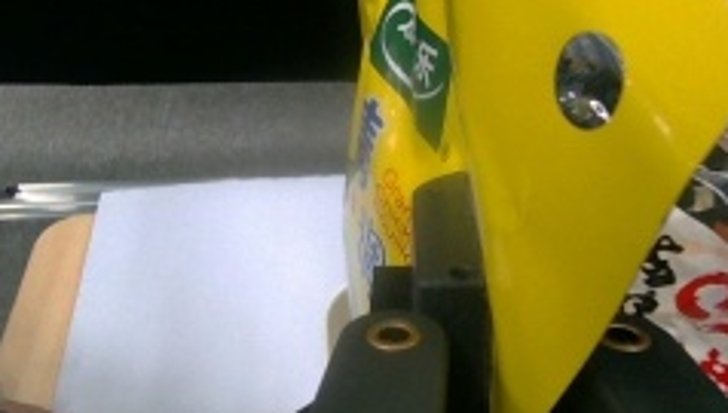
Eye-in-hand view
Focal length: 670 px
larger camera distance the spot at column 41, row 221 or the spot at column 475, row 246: The spot at column 41, row 221.
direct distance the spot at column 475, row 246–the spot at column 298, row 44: 128 cm.
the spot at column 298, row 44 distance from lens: 131 cm.
